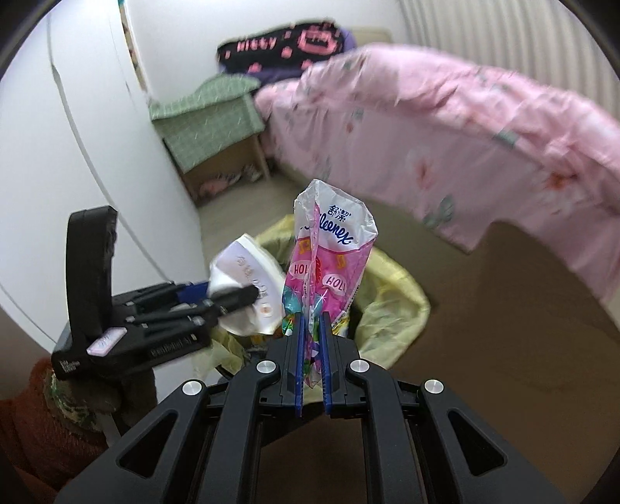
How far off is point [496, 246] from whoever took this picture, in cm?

21.8 cm

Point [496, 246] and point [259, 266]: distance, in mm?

270 mm

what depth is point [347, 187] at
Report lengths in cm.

87.0 cm

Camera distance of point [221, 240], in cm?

125.8 cm

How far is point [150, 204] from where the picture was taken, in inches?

26.5 in

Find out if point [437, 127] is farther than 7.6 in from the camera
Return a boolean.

True

